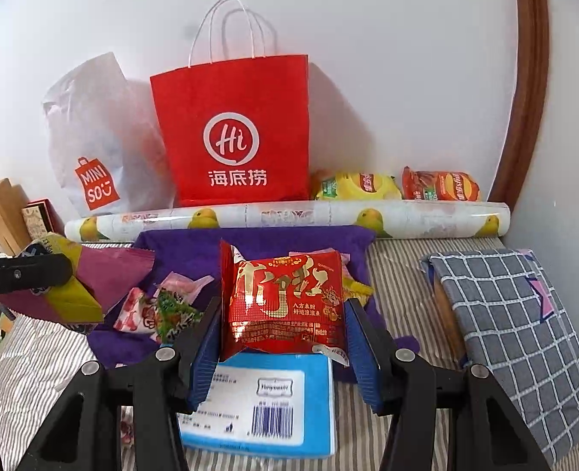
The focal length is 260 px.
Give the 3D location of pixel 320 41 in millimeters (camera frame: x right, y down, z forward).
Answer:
(54, -324, 355)

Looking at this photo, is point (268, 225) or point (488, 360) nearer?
point (488, 360)

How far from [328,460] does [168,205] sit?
459mm

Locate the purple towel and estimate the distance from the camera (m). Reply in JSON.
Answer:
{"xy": [195, 249], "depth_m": 0.381}

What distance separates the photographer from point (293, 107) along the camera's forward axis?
1.078 feet

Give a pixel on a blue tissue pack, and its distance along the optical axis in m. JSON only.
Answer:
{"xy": [276, 408], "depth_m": 0.168}

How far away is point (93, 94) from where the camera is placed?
0.905 ft

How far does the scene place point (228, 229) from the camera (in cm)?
38.5

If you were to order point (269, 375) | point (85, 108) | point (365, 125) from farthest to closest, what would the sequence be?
point (365, 125) > point (85, 108) > point (269, 375)

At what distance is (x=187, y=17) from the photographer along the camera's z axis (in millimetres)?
316

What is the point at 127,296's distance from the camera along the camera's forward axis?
0.960 ft

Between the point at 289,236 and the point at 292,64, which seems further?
the point at 289,236

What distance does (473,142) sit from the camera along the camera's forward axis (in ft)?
1.450

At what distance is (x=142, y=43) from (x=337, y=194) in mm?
467

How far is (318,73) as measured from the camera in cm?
39.3

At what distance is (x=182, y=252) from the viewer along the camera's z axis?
1.245 feet

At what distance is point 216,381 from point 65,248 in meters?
0.150

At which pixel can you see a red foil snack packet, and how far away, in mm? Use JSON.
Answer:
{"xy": [285, 304], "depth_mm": 102}

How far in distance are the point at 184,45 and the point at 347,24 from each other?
28.3 cm

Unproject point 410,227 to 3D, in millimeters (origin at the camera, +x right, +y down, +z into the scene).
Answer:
(189, -12, 382)
